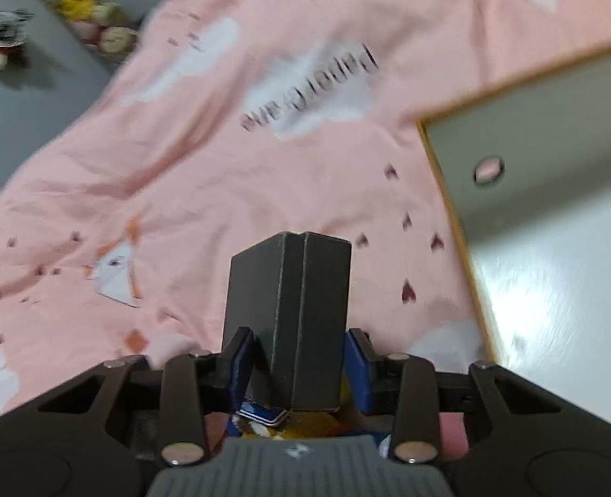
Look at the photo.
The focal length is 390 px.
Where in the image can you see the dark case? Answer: (x=289, y=311)
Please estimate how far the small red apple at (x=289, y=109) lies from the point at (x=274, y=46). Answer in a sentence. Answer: I'd need a view that shows the small red apple, and this one doesn't.
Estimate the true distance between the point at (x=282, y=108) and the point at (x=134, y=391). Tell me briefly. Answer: Roughly 16.0 inches in a straight line.
